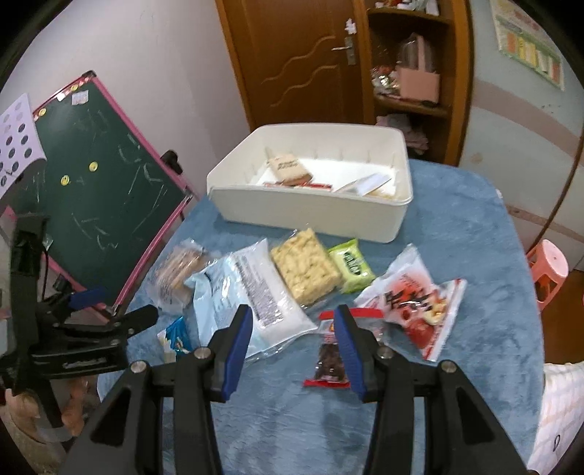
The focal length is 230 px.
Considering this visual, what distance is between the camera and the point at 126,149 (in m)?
0.519

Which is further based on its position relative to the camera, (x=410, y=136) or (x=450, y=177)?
(x=410, y=136)

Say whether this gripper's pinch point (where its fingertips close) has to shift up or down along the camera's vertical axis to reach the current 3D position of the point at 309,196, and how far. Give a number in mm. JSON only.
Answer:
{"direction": "up", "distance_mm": 106}

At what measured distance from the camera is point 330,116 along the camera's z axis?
129.6 cm

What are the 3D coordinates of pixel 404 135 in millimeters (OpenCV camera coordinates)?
(571, -592, 925)

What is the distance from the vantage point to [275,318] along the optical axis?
22.9cm

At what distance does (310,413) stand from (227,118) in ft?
5.163

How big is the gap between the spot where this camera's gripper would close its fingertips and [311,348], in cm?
12.5

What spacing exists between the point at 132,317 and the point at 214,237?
0.245 metres

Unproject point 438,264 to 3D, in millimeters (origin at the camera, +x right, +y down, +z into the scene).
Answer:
(204, 18, 264)

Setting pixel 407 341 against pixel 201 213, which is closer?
pixel 407 341

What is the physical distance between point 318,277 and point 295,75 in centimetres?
145.4

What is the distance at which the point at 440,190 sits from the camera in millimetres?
354

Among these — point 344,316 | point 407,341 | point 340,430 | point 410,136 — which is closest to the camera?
point 344,316

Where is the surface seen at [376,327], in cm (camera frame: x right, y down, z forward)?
(7.8, 7.0, 18.8)

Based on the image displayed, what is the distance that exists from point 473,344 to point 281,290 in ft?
0.815

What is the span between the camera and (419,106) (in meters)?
0.635

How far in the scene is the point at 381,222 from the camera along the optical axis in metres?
0.269

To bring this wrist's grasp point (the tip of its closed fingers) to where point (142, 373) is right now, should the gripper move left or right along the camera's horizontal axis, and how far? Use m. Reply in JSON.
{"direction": "left", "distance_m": 0.054}

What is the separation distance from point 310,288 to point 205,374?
18.9cm

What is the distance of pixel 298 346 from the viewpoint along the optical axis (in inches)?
9.22

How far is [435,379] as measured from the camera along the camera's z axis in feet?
0.189

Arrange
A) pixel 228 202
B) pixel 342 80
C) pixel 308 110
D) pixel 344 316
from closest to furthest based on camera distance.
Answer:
pixel 344 316
pixel 228 202
pixel 342 80
pixel 308 110

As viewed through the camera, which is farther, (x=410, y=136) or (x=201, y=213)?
(x=410, y=136)

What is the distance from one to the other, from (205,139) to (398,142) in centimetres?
115.0

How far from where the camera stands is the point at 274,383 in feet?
0.691

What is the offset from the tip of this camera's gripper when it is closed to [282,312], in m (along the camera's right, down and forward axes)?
(-0.012, 0.028, 0.104)
